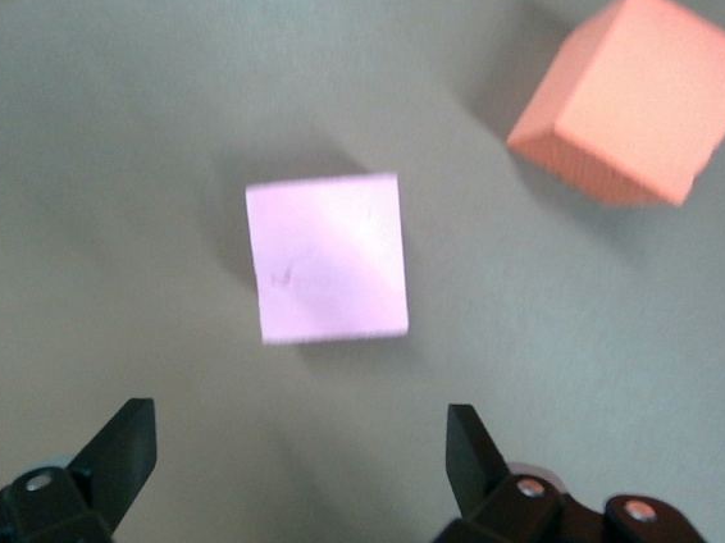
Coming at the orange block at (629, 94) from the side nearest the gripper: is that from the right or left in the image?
left
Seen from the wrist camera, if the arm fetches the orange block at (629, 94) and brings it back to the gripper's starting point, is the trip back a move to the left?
yes
